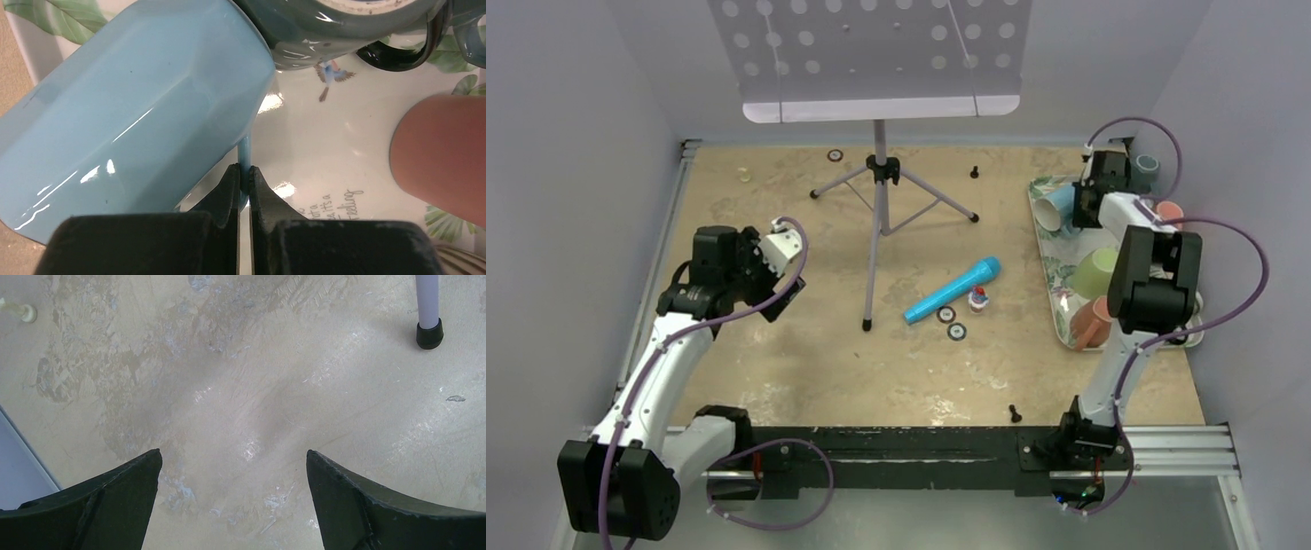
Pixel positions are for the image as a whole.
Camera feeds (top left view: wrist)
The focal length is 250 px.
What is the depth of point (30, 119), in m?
0.09
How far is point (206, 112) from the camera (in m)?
0.09
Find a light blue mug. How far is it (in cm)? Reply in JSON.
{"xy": [132, 109], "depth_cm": 8.9}
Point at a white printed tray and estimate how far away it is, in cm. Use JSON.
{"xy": [320, 160], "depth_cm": 18.1}
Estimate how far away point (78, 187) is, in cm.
9.0
